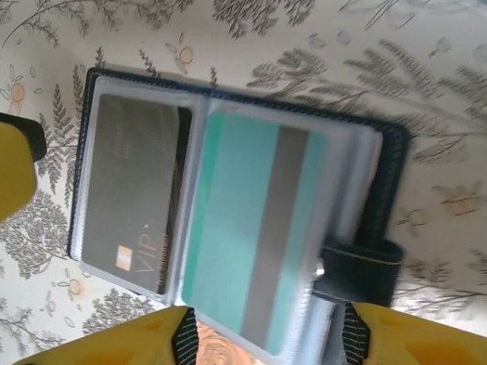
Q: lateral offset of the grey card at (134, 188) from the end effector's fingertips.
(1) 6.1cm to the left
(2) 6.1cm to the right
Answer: (1) 6.1cm to the left
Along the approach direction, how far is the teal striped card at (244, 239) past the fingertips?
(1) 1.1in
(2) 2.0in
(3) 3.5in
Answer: (2) 2.0in
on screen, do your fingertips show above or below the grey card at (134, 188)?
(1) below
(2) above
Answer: (1) below
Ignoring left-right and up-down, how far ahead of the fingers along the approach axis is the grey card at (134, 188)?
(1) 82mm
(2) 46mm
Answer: (1) 82mm
